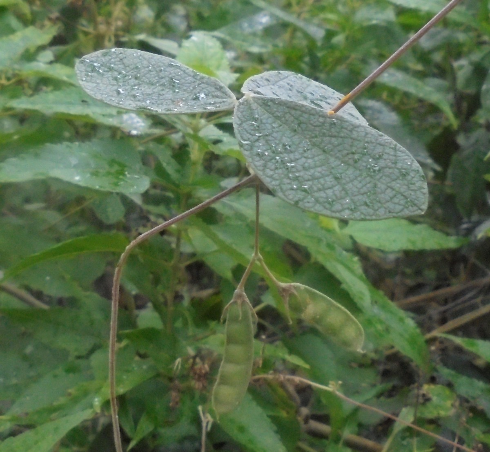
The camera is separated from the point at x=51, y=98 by 19.6 cm.
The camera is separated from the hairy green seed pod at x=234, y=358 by 15.0 cm.
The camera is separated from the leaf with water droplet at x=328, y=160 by 12.2 cm.
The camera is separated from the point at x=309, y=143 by 12.4 cm.
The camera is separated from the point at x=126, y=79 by 13.5 cm.
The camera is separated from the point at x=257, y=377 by 19.9 cm.
